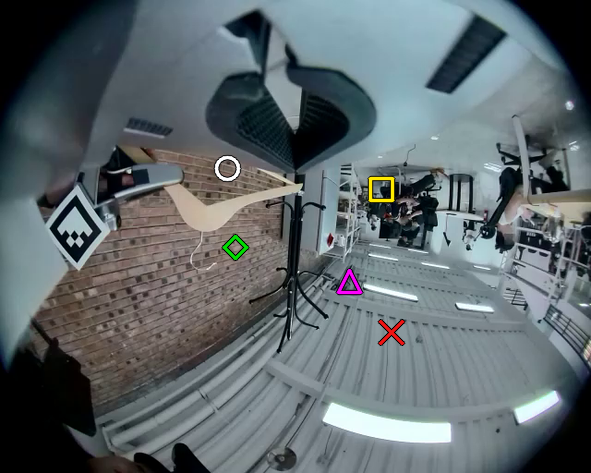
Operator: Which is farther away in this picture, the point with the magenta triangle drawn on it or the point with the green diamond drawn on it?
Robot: That's the point with the magenta triangle drawn on it.
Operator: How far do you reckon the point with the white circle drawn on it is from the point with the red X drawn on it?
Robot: 338 centimeters
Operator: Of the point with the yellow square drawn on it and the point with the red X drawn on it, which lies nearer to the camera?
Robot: The point with the red X drawn on it is closer to the camera.
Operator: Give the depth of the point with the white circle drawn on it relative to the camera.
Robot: It's 104 centimeters away.
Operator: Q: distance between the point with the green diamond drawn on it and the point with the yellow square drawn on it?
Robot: That's roughly 278 centimeters.
